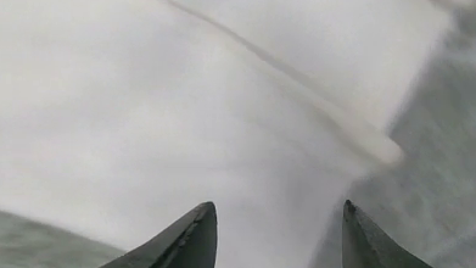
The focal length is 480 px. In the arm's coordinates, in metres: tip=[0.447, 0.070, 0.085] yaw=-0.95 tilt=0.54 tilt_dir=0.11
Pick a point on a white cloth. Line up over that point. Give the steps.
White cloth: pixel (132, 45)
Going straight down, the gripper lands at: (239, 138)
Error right in the picture ~ -0.039 m
Error up in the picture ~ 0.043 m
Picture right, in the arm's axes = (cos(yaw), sin(yaw)) = (cos(-0.95), sin(-0.95)) = (0.582, -0.813)
Picture up, in the arm's axes = (-sin(yaw), cos(yaw)) = (0.813, 0.582)
Move = error right * picture right + error up * picture up = -0.039 * (0.582, -0.813) + 0.043 * (0.813, 0.582) = (0.012, 0.057) m
Target = tip + move = (0.447, 0.070) + (0.012, 0.057) = (0.459, 0.127) m
Distance to move = sqrt(0.012**2 + 0.057**2) = 0.058 m
Already lined up (within 0.02 m)? 0.058 >= 0.02, so no
